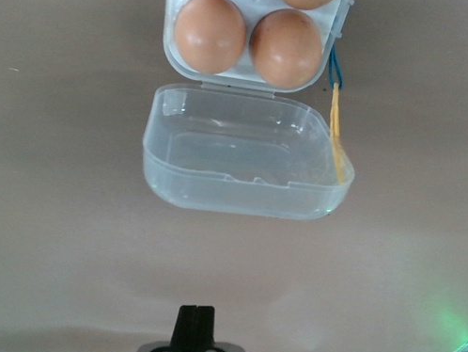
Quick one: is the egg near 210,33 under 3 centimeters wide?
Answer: nope
